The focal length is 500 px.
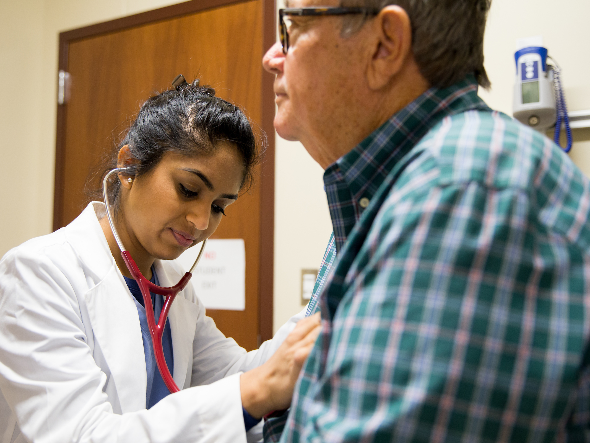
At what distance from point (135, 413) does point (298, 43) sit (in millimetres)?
605

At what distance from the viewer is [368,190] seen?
2.08 feet

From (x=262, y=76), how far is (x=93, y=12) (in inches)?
39.0

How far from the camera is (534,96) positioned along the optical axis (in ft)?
4.79

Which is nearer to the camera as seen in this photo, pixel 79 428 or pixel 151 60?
pixel 79 428

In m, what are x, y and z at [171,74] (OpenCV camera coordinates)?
(-0.53, -0.63, 2.15)

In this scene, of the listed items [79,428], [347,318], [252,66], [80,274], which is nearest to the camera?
[347,318]

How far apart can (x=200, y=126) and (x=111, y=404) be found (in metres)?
0.63

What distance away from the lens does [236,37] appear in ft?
6.60

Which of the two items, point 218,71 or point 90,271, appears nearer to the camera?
point 90,271

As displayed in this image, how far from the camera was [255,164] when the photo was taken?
1370 millimetres

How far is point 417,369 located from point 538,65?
4.39 ft

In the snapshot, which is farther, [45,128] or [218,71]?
[45,128]

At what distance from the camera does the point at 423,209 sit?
45cm

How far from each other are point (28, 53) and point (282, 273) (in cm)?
166

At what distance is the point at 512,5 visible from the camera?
5.24ft

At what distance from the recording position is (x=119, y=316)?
1044mm

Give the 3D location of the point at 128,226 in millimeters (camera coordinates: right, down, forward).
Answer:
(-410, 13, 1233)

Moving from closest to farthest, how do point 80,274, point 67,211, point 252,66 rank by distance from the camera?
1. point 80,274
2. point 252,66
3. point 67,211

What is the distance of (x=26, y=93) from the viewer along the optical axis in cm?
237

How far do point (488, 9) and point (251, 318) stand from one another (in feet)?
4.77

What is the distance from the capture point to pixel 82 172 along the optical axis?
2.32m

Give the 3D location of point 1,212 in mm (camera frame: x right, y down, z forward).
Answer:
(-1316, -39, 2239)
